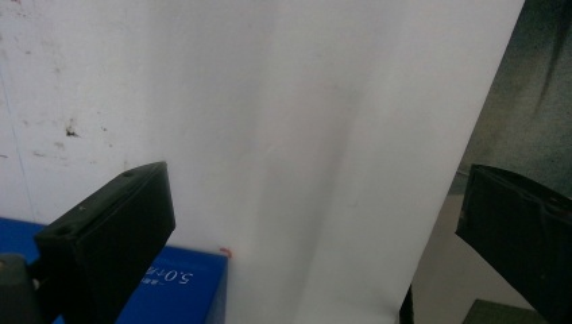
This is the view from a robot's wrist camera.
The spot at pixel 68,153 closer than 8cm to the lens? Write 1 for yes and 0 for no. 0
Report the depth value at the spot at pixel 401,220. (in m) Maybe 0.207m.
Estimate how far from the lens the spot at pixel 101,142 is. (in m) Around 0.197m.
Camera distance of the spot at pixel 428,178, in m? Around 0.194m.
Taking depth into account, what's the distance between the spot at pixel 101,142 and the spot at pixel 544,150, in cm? I get 38.0cm.
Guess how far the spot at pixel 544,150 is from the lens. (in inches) Its depth is about 10.9in.
